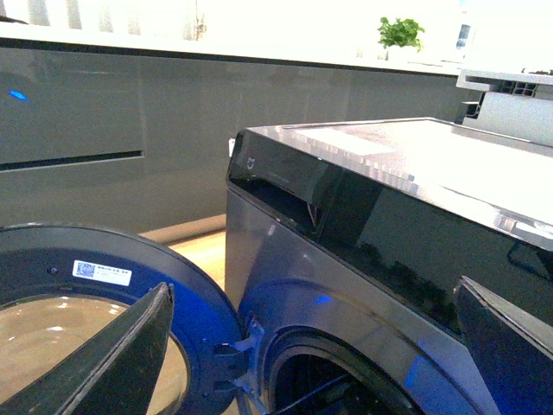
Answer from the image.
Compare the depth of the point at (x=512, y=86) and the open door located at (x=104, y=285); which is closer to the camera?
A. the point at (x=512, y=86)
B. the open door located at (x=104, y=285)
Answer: B
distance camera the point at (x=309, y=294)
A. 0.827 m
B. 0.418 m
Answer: B
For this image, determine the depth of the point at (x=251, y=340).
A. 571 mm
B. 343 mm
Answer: A
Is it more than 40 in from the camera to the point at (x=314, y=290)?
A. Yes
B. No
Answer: B
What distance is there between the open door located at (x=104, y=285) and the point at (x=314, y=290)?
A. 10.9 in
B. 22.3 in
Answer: A
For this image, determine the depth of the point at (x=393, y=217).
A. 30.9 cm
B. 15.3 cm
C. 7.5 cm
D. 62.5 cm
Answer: A
